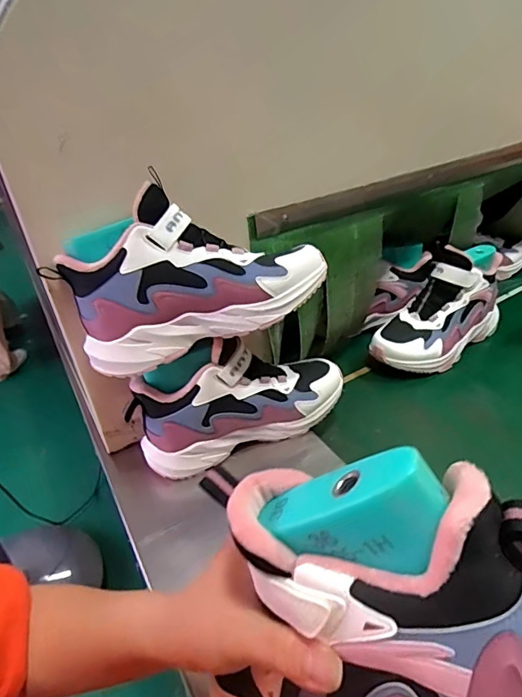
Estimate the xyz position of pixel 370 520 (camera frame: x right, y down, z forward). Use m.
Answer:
(0.044, 0.069, 0.188)

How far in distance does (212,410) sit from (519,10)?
578mm

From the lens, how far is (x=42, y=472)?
1.602 meters

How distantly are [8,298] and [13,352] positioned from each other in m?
0.414

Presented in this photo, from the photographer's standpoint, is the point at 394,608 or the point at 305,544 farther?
the point at 305,544

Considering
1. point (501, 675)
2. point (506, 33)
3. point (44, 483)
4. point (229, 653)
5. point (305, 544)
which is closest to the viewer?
point (501, 675)

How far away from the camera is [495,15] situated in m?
0.535

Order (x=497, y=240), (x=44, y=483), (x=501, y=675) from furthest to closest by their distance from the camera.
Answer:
(x=44, y=483) > (x=497, y=240) > (x=501, y=675)

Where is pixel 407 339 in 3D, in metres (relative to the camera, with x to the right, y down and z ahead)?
(0.209, -0.013, 0.668)

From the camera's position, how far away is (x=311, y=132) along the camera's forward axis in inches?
21.25

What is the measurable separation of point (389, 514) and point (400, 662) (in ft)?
0.197

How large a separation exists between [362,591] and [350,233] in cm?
48.5

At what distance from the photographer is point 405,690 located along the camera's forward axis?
0.626 ft

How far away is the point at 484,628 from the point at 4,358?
2.175 metres

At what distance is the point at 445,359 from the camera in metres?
0.680

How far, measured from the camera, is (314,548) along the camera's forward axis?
0.206 metres

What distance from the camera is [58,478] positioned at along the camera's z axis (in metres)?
1.593

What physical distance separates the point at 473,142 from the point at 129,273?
538 mm

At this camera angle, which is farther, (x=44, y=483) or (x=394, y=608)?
(x=44, y=483)

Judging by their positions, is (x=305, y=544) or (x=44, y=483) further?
(x=44, y=483)

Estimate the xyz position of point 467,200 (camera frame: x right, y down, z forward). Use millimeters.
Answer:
(307, -221, 694)

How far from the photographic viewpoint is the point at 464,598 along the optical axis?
0.569ft

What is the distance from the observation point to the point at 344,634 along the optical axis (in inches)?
7.88
